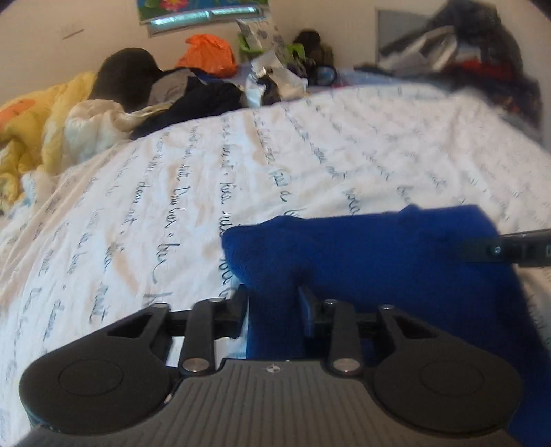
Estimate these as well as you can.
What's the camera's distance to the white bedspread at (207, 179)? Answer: I'd say 321 mm.
